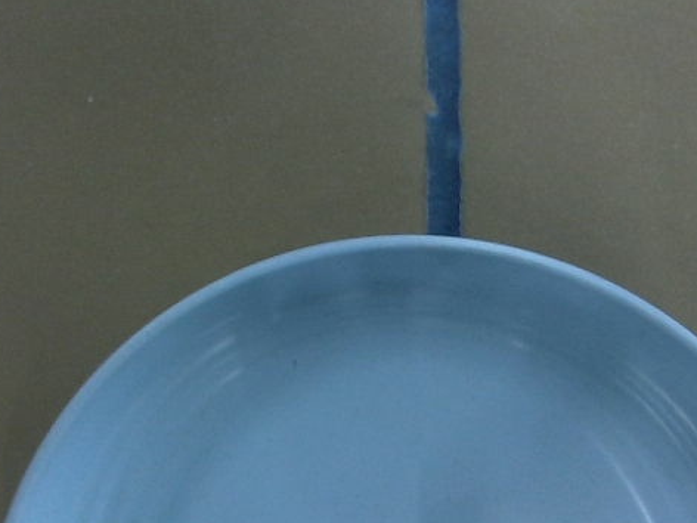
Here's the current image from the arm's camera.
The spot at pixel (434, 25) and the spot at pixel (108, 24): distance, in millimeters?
Close to 90 millimeters.
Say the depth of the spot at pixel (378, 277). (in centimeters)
The camera is 16.3 centimeters from the spot at pixel (378, 277).
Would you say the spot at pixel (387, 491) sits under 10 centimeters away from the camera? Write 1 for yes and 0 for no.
0
